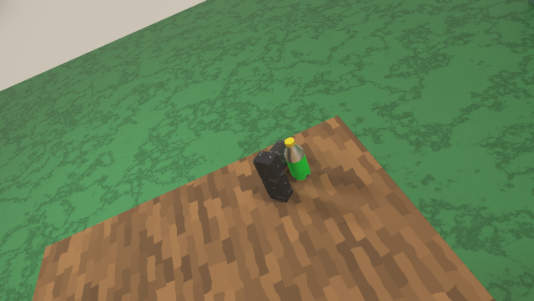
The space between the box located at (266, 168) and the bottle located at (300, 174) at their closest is 38mm.
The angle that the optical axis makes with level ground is 39°.
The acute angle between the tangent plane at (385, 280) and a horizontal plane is 0°.
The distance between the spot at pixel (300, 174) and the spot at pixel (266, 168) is 144mm.
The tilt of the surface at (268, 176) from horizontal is 90°.
